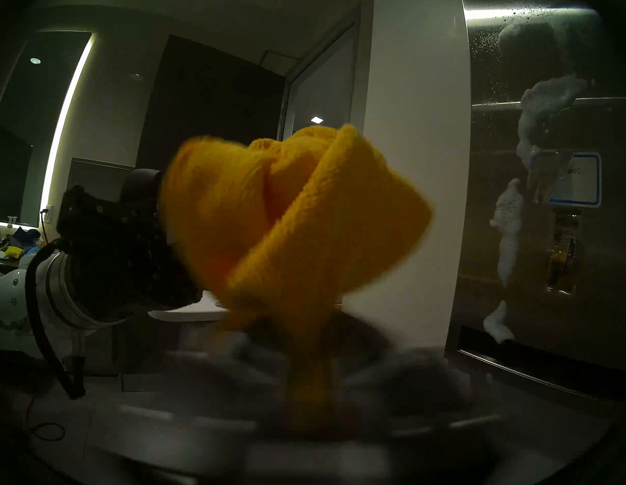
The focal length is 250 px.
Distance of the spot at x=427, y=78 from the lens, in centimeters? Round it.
about 44 cm

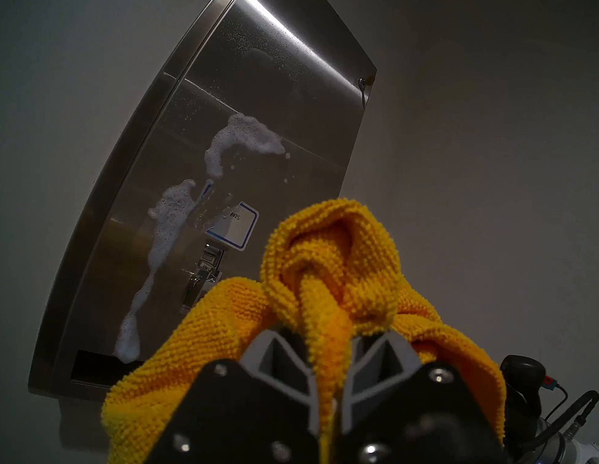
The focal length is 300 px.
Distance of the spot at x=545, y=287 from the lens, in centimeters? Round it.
about 51 cm

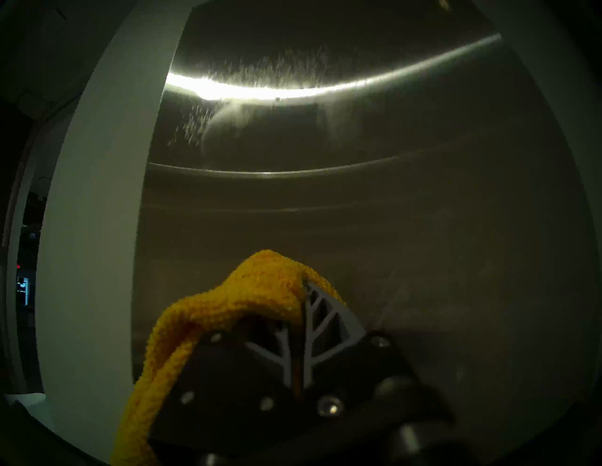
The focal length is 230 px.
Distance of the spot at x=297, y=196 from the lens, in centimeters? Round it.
about 13 cm

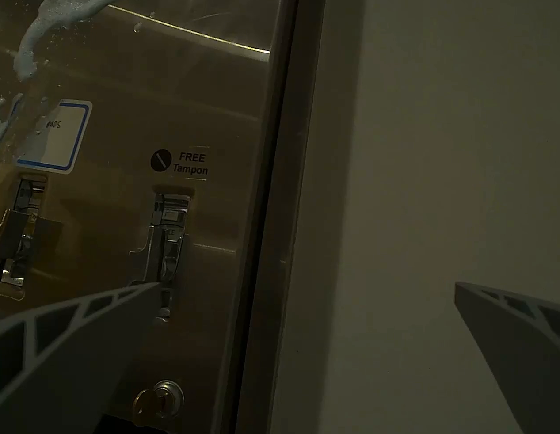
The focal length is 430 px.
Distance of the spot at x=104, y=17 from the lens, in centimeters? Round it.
about 34 cm

